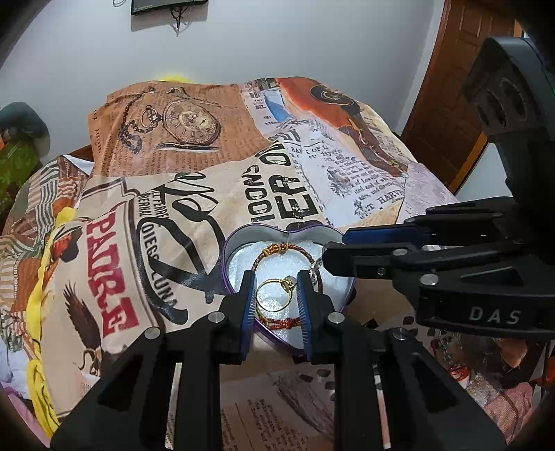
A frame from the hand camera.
- What's the z-distance of pixel [327, 157] from the camera? No need to be exact. Tell me briefly.
- About 29 cm.
- Need to know if pixel [269, 198] is further from the camera than pixel [267, 308]. Yes or no?
- Yes
- Given 9 cm, is pixel [194, 211] nearer the camera than that? Yes or no?
- No
- Distance from camera to pixel [300, 273]: does it exceed 7 cm? Yes or no?
- Yes
- Which of these two is further from the camera: pixel [262, 112], pixel [308, 333]? Tell me briefly.
- Pixel [262, 112], by depth.
